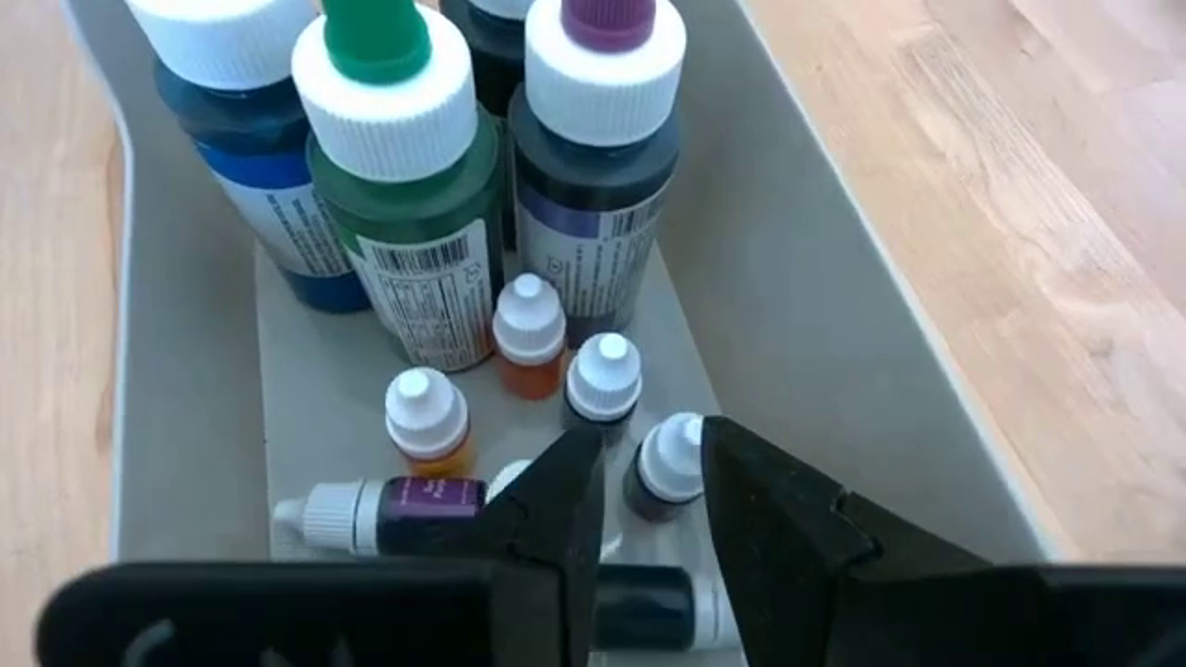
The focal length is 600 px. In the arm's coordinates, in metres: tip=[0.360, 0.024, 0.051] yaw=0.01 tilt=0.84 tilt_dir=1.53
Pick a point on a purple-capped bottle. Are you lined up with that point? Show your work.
Purple-capped bottle: at (592, 158)
Spot straight below the gripper: (637, 475)
Offset right in the picture: about -0.013 m
Offset up in the picture: about 0.046 m
Picture right, in the arm's axes = (cos(yaw), sin(yaw)) = (cos(0.01), sin(0.01)) = (1.000, 0.010)
Picture up, in the arm's axes = (-sin(yaw), cos(yaw)) = (-0.010, 1.000)
Move = offset right * picture right + offset up * picture up = -0.013 * (1.000, 0.010) + 0.046 * (-0.010, 1.000) = (-0.013, 0.046) m
New position = tip + move = (0.360, 0.024) + (-0.013, 0.046) = (0.347, 0.070) m
Distance to move = sqrt((-0.013)^2 + 0.046^2) = 0.048 m
Lined up (within 0.02 m)? 0.048 >= 0.02, so no
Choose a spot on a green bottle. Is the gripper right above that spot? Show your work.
Green bottle: at (401, 176)
Spot straight below the gripper: (637, 475)
Offset right in the picture: about -0.044 m
Offset up in the picture: about 0.034 m
Picture right, in the arm's axes = (cos(yaw), sin(yaw)) = (cos(0.01), sin(0.01)) = (1.000, 0.010)
Picture up, in the arm's axes = (-sin(yaw), cos(yaw)) = (-0.010, 1.000)
Move = offset right * picture right + offset up * picture up = -0.044 * (1.000, 0.010) + 0.034 * (-0.010, 1.000) = (-0.044, 0.034) m
New position = tip + move = (0.360, 0.024) + (-0.044, 0.034) = (0.316, 0.058) m
Distance to move = sqrt((-0.044)^2 + 0.034^2) = 0.056 m
Lined up (within 0.02 m)? 0.056 >= 0.02, so no
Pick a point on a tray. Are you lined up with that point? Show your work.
Tray: at (827, 334)
Spot straight below the gripper: (637, 475)
Offset right in the picture: about 0.037 m
Offset up in the picture: about 0.023 m
Picture right, in the arm's axes = (cos(yaw), sin(yaw)) = (cos(0.01), sin(0.01)) = (1.000, 0.010)
Picture up, in the arm's axes = (-sin(yaw), cos(yaw)) = (-0.010, 1.000)
Move = offset right * picture right + offset up * picture up = 0.037 * (1.000, 0.010) + 0.023 * (-0.010, 1.000) = (0.037, 0.023) m
New position = tip + move = (0.360, 0.024) + (0.037, 0.023) = (0.397, 0.047) m
Distance to move = sqrt(0.037^2 + 0.023^2) = 0.044 m
Lined up (within 0.02 m)? 0.044 >= 0.02, so no
